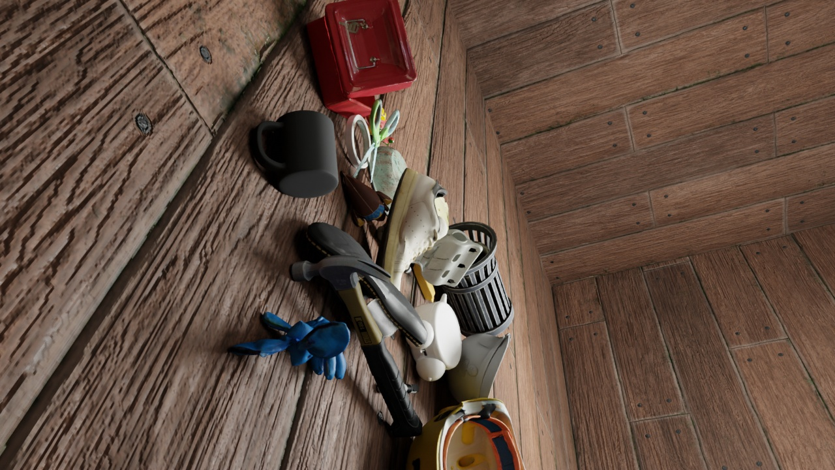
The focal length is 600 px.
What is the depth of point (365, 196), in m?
0.97
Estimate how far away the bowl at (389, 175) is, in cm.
117.0
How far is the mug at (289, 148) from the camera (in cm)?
76.5
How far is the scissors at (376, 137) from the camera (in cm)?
104.6
